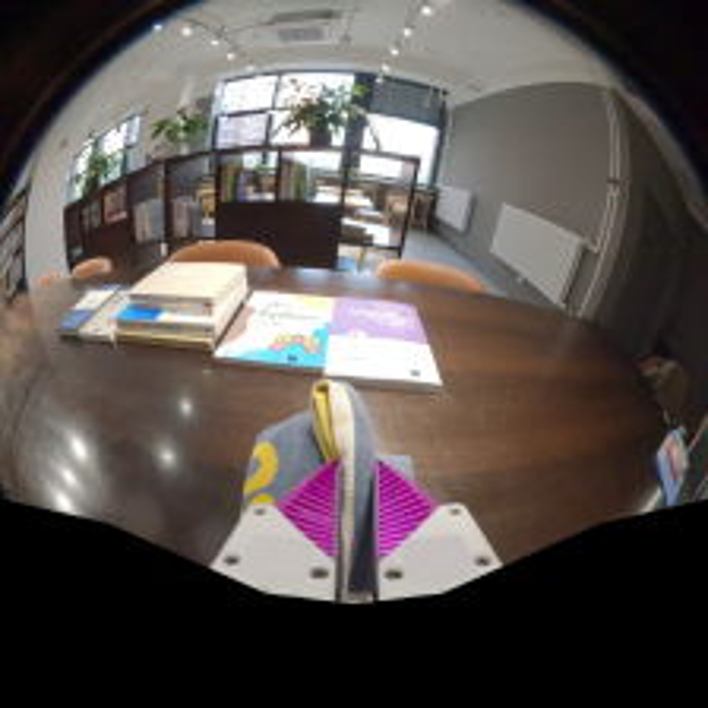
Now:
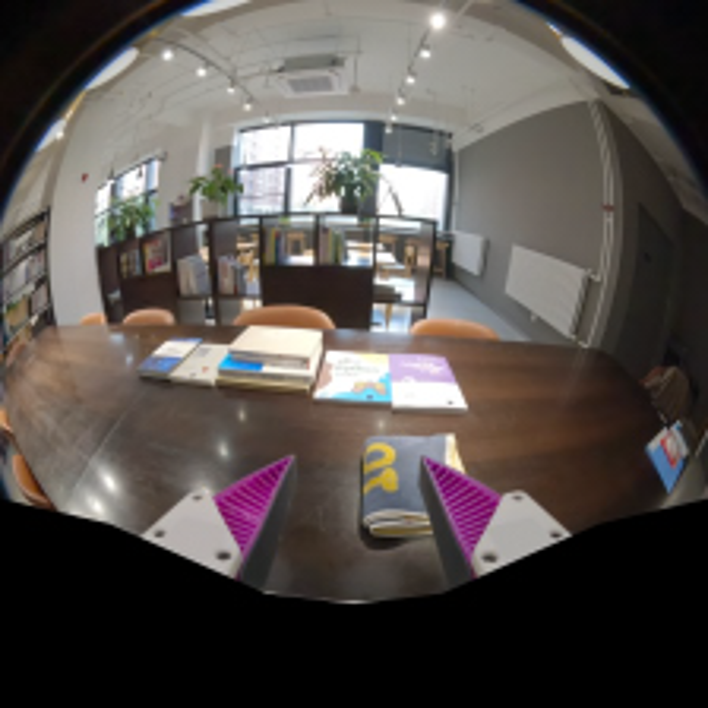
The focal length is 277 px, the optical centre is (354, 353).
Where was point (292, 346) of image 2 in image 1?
[199, 285]
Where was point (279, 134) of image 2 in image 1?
[265, 84]
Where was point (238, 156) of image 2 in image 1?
[219, 105]
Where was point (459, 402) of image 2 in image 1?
[429, 374]
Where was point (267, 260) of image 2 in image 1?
[223, 197]
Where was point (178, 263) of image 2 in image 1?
[134, 209]
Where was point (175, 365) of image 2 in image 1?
[86, 318]
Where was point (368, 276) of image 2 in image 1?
[335, 215]
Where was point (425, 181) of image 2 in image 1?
[413, 134]
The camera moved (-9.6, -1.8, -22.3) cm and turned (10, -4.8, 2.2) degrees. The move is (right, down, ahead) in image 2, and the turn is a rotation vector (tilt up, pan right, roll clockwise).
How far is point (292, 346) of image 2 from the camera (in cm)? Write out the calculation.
Same point in image 1: (199, 285)
Lens distortion: too large to triangulate
Depth ≈ 71.2 cm
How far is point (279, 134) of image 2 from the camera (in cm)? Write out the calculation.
Same point in image 1: (265, 84)
Lens distortion: too large to triangulate
Depth ≈ 451.2 cm
